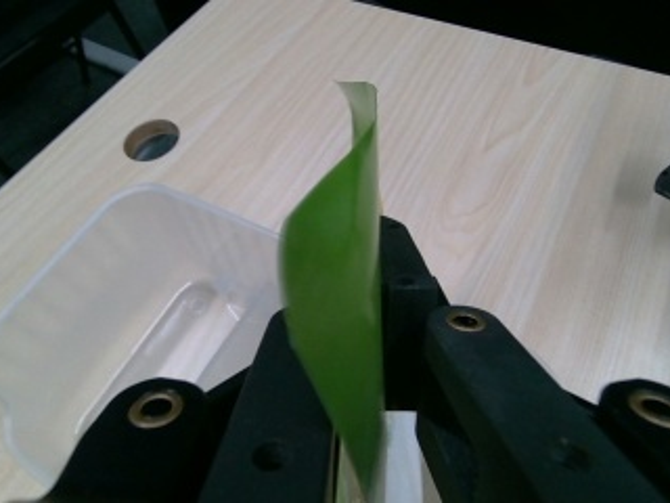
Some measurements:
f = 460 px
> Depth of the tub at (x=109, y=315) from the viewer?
Approx. 0.265 metres.
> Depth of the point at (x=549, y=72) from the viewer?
Approx. 0.398 metres.
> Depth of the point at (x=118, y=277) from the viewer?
Approx. 0.261 metres.
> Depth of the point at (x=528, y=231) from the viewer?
Approx. 0.316 metres.
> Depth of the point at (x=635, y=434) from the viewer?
Approx. 0.056 metres.
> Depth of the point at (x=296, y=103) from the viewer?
Approx. 0.402 metres.
